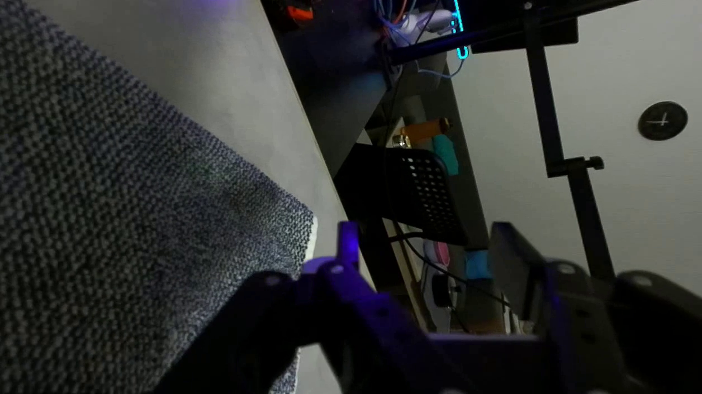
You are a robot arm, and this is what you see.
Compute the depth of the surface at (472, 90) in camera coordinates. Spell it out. Two hundred seventy-four centimetres
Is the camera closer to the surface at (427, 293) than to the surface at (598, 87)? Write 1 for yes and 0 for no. 1
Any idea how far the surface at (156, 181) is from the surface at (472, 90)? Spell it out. Two hundred seventy-nine centimetres
